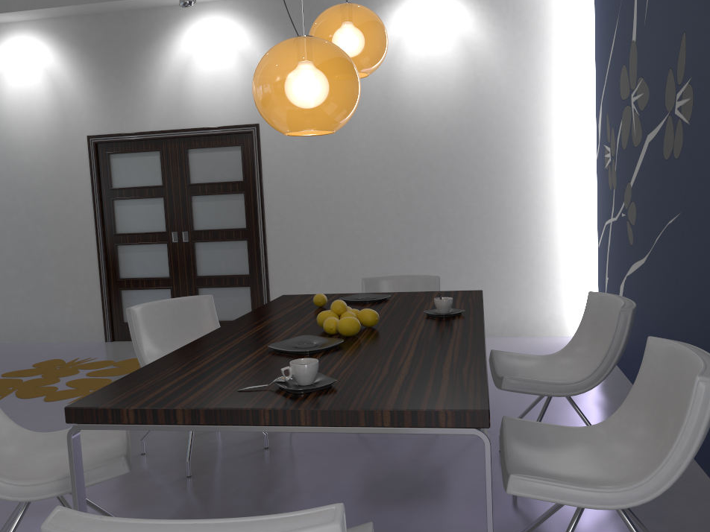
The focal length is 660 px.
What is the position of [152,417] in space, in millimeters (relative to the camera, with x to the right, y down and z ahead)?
(-531, 398, 1743)

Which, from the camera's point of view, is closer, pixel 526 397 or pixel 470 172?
pixel 526 397

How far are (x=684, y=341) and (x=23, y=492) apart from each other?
9.48 feet

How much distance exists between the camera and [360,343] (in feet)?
7.82

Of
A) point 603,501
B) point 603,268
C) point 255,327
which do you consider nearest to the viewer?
point 603,501

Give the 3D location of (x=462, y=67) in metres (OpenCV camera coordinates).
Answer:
(0.94, -1.75, 5.81)

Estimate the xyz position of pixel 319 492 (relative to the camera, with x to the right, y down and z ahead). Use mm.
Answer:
(-159, 1019, 2979)

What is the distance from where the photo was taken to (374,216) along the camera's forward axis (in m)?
6.09

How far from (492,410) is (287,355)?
82.3 inches

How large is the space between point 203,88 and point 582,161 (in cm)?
354

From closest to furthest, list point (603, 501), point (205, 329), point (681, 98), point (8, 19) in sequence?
1. point (603, 501)
2. point (681, 98)
3. point (205, 329)
4. point (8, 19)

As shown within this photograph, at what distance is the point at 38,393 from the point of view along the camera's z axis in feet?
16.0

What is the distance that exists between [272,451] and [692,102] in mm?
2665

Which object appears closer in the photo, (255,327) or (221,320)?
(255,327)

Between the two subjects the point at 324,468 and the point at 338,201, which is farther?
the point at 338,201

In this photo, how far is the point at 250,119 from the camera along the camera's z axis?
6209 mm

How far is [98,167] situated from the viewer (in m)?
6.56

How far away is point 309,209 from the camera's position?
620cm

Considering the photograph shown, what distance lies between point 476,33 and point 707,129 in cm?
332

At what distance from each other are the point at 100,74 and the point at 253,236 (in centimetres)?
216

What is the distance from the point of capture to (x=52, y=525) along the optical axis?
3.55 ft

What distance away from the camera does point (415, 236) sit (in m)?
6.04

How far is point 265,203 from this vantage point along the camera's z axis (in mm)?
6270
